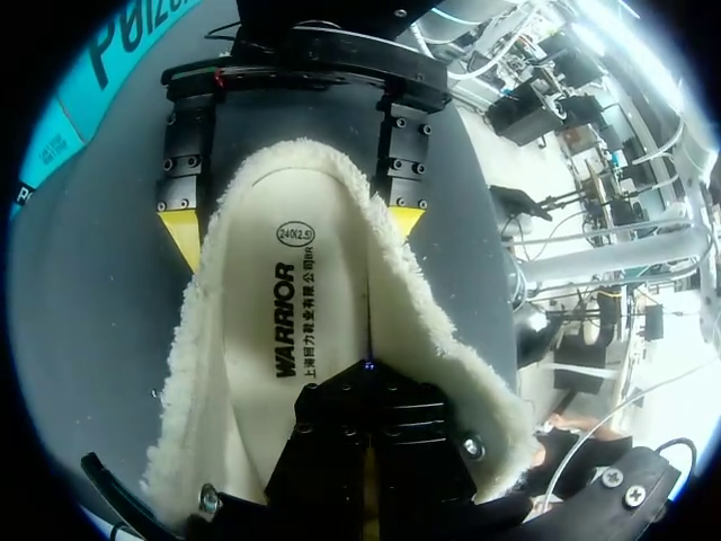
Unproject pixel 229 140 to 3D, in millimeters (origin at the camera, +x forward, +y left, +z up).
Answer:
(156, 109, 110)

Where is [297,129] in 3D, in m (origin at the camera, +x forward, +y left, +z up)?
(0.190, 0.058, 0.134)

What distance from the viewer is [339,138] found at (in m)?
0.21

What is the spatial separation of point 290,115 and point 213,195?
117 mm

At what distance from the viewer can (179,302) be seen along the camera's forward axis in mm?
114

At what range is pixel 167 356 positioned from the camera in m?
0.10

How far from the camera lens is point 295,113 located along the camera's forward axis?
195mm

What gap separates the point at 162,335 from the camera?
10.3cm

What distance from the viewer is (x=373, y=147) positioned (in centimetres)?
22.4

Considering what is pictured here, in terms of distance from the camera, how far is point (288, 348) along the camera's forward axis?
10.2cm

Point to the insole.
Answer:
(304, 327)

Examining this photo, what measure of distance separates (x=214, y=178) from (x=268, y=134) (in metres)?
0.07

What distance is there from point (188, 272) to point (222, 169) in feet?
0.27

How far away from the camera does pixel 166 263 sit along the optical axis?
11.5cm
